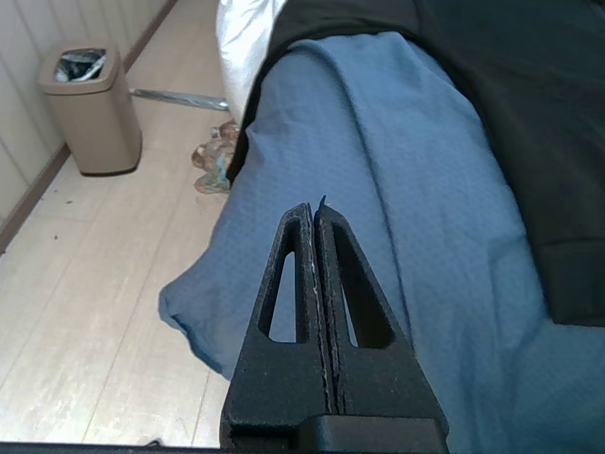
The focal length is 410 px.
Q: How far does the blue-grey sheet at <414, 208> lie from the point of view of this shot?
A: 36.2 centimetres
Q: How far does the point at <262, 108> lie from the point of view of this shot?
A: 51.6 centimetres
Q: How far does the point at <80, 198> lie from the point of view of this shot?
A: 112.3 centimetres
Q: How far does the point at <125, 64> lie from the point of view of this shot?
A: 150.7 centimetres
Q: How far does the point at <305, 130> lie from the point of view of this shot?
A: 41.7 centimetres
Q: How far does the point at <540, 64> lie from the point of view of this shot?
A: 48.7 centimetres
